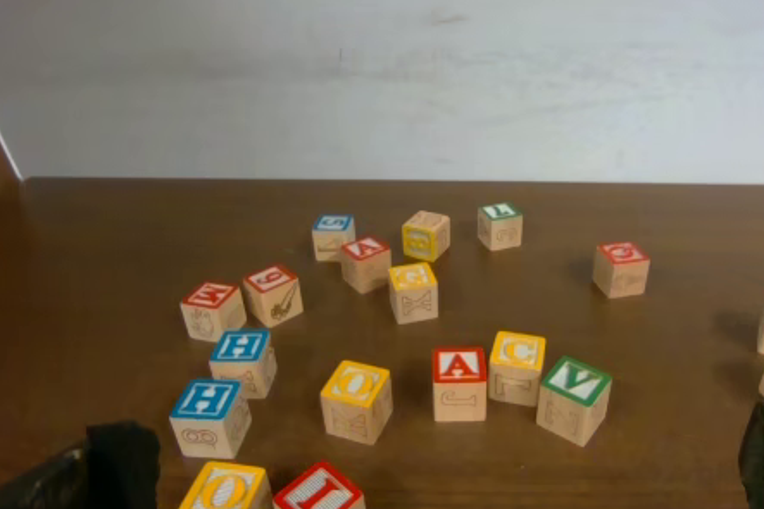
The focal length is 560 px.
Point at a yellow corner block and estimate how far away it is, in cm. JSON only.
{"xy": [218, 499], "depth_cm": 24.8}
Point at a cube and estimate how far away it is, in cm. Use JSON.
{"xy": [356, 395], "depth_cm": 30.4}
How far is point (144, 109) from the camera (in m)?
0.62
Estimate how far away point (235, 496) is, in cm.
25.0
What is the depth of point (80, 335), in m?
0.41
